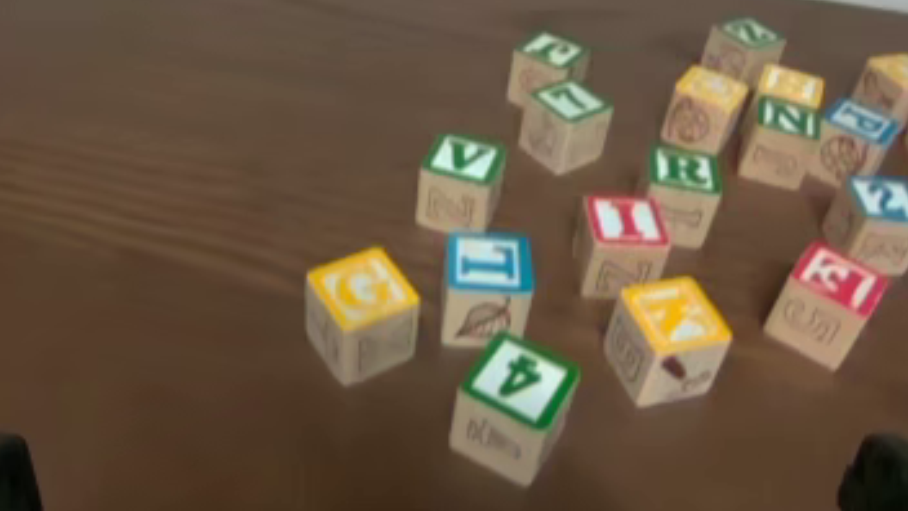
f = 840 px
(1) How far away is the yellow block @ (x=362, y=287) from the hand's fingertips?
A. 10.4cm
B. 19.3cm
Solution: B. 19.3cm
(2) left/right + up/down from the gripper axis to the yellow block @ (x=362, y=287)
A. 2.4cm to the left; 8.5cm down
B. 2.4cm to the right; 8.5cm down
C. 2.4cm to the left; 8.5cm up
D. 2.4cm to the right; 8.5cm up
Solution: A. 2.4cm to the left; 8.5cm down
